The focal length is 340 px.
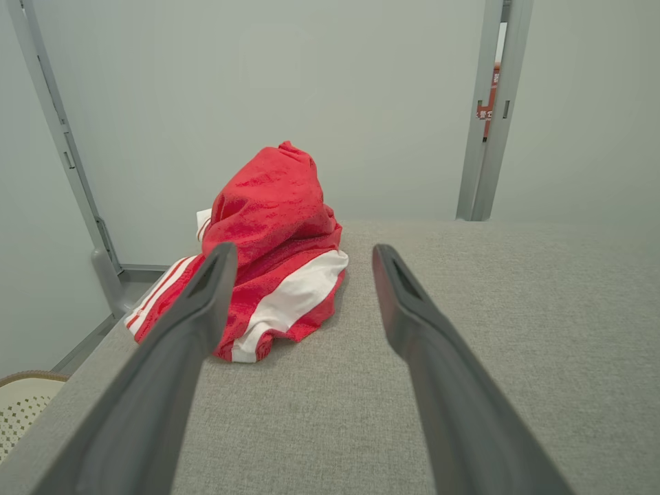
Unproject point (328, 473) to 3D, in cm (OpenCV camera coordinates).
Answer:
(-0.1, 13.8, 20.7)

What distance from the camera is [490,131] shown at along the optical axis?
718mm

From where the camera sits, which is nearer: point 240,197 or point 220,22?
point 240,197

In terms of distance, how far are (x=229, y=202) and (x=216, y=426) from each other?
188 millimetres

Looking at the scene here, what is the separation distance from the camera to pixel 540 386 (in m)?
0.253

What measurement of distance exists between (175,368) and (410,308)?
54 mm

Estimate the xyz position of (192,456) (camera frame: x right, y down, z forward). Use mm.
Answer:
(-90, 137, 213)

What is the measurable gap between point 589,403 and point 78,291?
0.809 m

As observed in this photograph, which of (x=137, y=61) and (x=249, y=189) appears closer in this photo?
(x=249, y=189)

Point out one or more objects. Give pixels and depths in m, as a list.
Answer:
- garment (273, 240): 0.289 m

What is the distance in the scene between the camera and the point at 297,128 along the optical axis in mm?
736

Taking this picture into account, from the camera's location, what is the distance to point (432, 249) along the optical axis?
42.1cm

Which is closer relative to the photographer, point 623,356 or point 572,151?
point 623,356

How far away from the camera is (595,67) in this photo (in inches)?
25.46

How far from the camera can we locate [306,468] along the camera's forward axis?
209 mm

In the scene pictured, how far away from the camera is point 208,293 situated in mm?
81

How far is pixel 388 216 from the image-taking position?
809 millimetres

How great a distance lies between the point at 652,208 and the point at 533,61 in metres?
0.426
